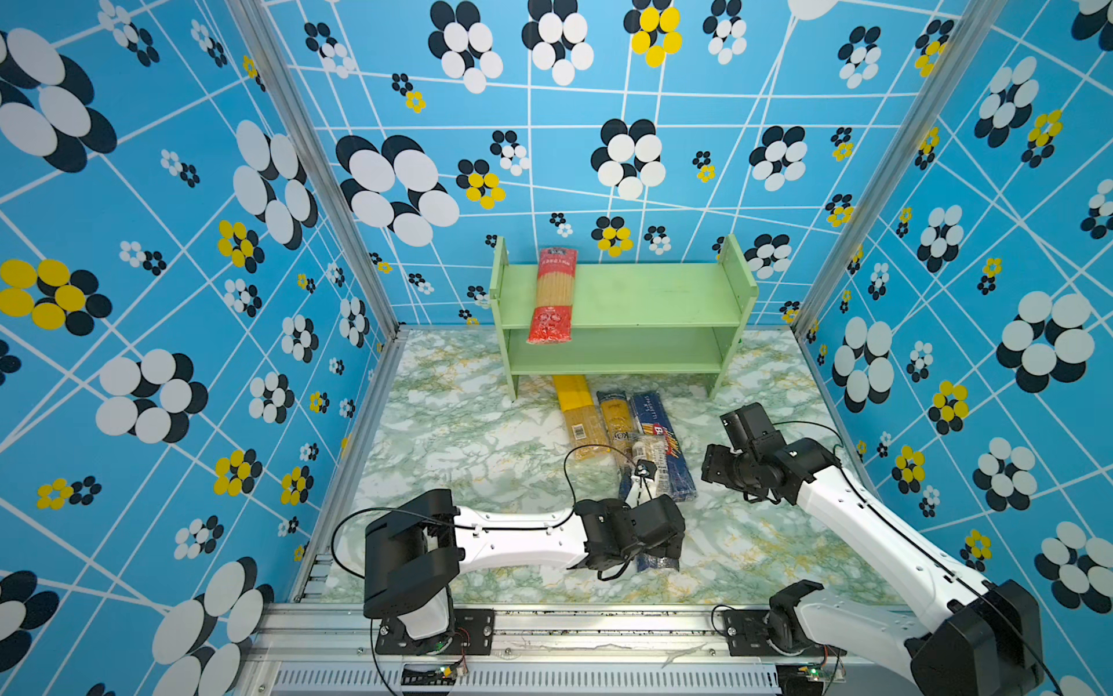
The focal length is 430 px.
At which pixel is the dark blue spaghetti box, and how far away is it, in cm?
(649, 417), 99.3 cm
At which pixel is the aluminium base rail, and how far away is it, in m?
(546, 651), 0.737 m
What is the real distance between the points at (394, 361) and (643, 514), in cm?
85.6
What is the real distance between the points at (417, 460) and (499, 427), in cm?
19.8
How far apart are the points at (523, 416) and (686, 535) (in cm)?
44.8
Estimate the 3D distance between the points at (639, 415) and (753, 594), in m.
0.41
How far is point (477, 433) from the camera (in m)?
1.01
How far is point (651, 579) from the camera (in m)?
0.81
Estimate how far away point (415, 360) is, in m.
1.16
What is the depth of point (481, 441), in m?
1.00
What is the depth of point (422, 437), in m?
1.01
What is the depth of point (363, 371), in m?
1.14
